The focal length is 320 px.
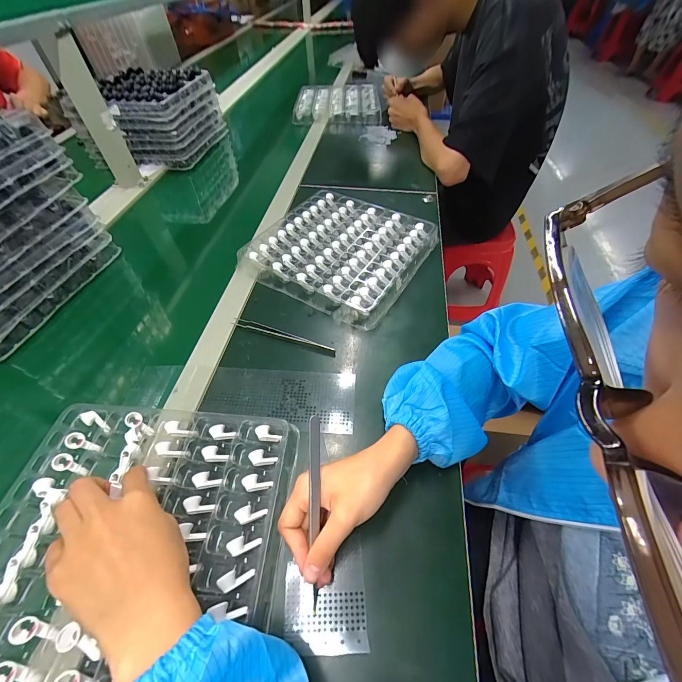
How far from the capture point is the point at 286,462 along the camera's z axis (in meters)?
0.34

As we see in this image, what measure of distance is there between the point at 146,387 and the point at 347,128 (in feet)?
2.75

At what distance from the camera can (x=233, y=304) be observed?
50.0 cm

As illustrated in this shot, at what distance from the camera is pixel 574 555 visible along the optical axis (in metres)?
0.28

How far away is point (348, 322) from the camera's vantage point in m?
0.46

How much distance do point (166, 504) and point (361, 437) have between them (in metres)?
0.20

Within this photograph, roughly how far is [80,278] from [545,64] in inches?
38.97

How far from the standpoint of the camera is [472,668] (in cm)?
24.4

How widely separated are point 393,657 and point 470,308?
1193 mm

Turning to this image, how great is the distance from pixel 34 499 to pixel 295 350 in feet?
0.96

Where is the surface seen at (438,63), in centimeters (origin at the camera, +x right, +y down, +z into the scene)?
(27.7, -78.9, 91.7)

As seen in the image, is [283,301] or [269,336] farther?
[283,301]

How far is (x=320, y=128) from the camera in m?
0.89

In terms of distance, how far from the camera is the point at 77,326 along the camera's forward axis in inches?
21.20

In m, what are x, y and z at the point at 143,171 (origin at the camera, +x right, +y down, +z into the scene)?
(-0.481, -0.412, 0.786)

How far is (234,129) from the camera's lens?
6.387ft

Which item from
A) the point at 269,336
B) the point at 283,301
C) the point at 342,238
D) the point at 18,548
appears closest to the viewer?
the point at 18,548

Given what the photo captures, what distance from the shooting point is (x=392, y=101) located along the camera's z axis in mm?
816

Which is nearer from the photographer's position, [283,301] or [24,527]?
[24,527]

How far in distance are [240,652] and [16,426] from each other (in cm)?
48.6

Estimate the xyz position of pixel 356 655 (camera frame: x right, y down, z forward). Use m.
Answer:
(0.012, 0.242, 0.248)

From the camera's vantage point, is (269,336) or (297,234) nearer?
(269,336)

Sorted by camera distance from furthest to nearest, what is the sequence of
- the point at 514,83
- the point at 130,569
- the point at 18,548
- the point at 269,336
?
the point at 514,83 > the point at 269,336 > the point at 18,548 > the point at 130,569
